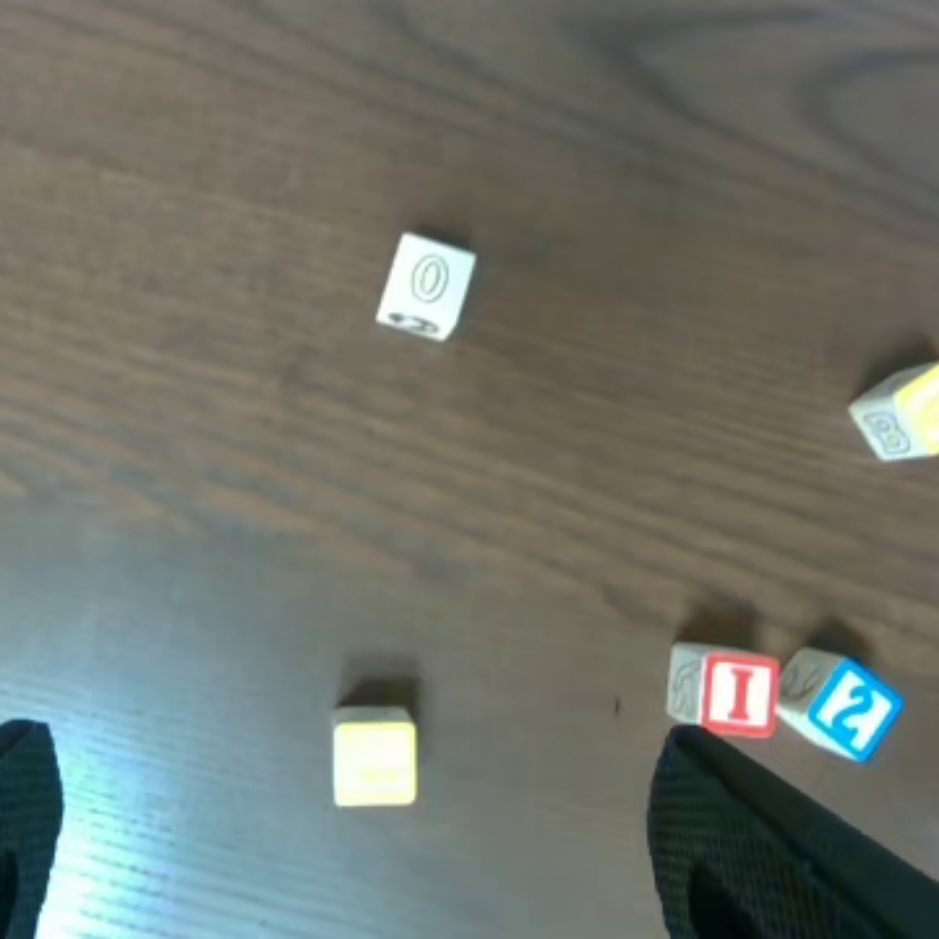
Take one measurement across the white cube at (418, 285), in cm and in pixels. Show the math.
Physical size ~ 3.0 cm
Edge pixels: (388, 276), (463, 299)
Size in the image = sqrt((463 - 388)**2 + (299 - 276)**2) = 78 px
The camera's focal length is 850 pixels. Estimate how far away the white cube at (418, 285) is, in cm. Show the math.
Depth = focal length * physical size / size in the image = 850 * 3.0 / 78 = 32.7 cm
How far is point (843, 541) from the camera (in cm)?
36.1
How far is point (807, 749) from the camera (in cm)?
35.3
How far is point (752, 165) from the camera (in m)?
0.37
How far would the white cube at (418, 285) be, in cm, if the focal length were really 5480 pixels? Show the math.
Depth = focal length * physical size / size in the image = 5480 * 3.0 / 78 = 210.8 cm
